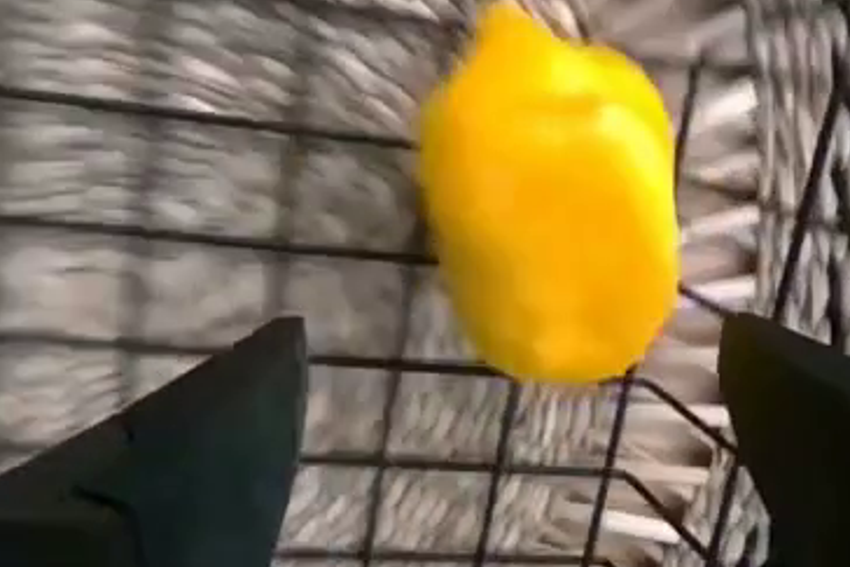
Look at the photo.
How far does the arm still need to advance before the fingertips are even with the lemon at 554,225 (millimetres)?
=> 23 millimetres
